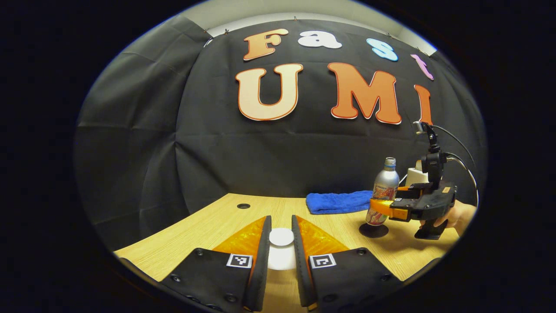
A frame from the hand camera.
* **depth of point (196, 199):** 63 cm.
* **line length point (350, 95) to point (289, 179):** 51 cm.
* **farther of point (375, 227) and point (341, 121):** Point (341, 121).
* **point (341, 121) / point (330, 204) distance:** 38 cm.
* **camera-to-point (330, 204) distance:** 47 cm.
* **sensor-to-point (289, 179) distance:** 63 cm.
